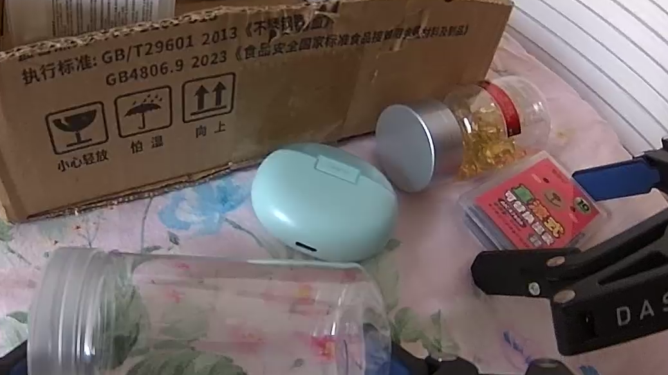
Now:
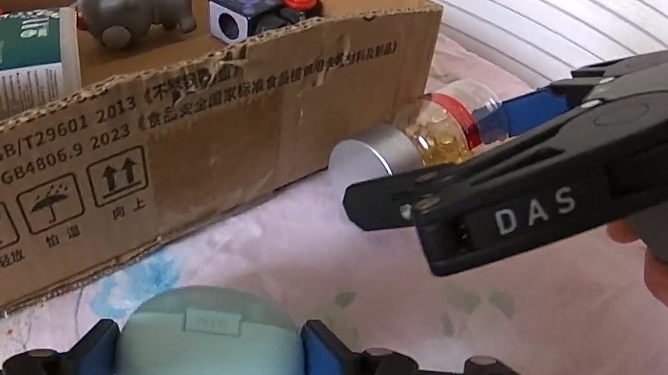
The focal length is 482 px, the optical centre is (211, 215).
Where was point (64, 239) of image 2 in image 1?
[147, 147]
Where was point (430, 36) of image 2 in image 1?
[499, 28]
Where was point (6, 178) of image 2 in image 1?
[110, 80]
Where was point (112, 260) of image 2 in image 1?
[184, 177]
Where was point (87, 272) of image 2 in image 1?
[160, 184]
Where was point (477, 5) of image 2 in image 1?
[543, 13]
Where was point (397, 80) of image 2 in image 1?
[463, 61]
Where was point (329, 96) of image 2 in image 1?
[402, 63]
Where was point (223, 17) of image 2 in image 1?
out of view
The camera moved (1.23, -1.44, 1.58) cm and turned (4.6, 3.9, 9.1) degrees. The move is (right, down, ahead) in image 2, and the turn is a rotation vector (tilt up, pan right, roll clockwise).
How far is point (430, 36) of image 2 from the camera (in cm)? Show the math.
In image 1: (499, 28)
Lens distortion: too large to triangulate
Estimated depth ≈ 19.5 cm
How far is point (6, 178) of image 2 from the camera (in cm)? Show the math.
In image 1: (110, 80)
Lens distortion: too large to triangulate
Estimated depth ≈ 13.2 cm
